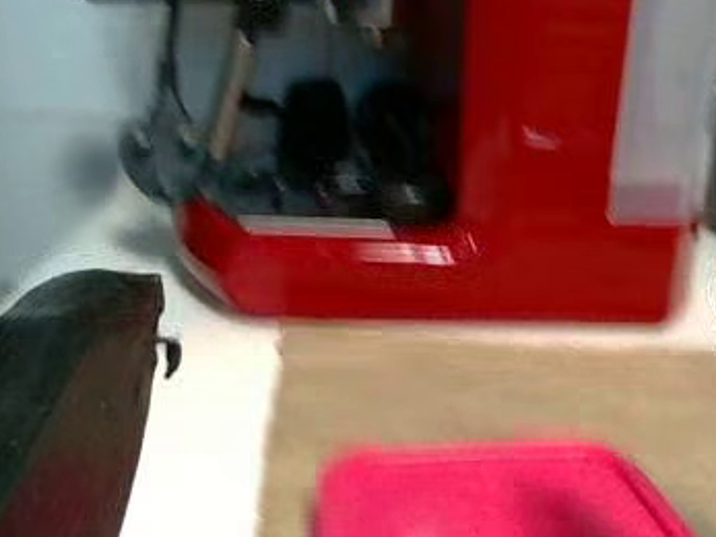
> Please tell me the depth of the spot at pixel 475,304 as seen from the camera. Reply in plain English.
The range from the camera to the spot at pixel 475,304 is 37.9 centimeters.
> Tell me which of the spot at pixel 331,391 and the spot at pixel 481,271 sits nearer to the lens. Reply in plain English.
Of the spot at pixel 331,391 and the spot at pixel 481,271, nearest the camera position is the spot at pixel 331,391.
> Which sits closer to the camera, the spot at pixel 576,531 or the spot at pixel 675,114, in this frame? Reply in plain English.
Comparing the spot at pixel 576,531 with the spot at pixel 675,114, the nearer to the camera is the spot at pixel 576,531.
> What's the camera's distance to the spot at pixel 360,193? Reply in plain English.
The depth of the spot at pixel 360,193 is 42.2 centimeters.
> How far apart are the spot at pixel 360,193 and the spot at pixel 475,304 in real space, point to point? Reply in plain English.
Measured point to point, the spot at pixel 360,193 and the spot at pixel 475,304 are 8.7 centimeters apart.
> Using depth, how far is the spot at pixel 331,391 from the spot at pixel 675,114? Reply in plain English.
distance from the spot at pixel 331,391 to the spot at pixel 675,114 is roughly 18.9 centimeters
